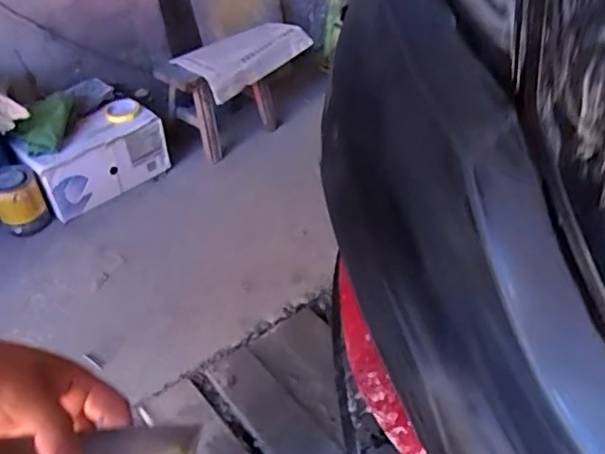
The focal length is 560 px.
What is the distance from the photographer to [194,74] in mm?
1445

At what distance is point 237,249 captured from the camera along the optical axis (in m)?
1.360

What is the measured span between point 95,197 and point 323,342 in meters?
0.728

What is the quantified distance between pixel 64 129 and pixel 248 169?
0.484 m

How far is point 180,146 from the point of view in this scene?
1.601m

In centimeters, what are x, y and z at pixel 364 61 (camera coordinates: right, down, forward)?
(5.6, -14.9, 50.2)

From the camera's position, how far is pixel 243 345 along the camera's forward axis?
1.098 meters

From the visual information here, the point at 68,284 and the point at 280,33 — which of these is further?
the point at 280,33

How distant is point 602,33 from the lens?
278mm

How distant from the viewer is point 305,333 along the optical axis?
1.169 meters

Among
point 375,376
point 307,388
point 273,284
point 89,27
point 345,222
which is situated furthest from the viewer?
point 89,27

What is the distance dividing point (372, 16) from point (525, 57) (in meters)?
0.195

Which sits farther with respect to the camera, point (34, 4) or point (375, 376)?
point (34, 4)

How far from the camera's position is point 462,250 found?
34.7cm

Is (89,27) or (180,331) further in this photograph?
(89,27)

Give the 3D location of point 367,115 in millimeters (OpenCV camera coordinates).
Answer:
(58, -99, 499)

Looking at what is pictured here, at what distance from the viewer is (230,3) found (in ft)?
5.769

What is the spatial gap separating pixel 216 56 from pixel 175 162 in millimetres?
315

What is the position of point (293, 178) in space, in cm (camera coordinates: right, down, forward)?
(-2.4, -13.1, 152.8)

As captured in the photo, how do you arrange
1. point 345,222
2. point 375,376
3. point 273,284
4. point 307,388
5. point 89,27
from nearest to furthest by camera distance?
1. point 345,222
2. point 375,376
3. point 307,388
4. point 273,284
5. point 89,27

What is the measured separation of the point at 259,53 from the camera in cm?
154.7

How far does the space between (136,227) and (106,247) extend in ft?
0.309

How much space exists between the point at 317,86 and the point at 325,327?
0.962 meters
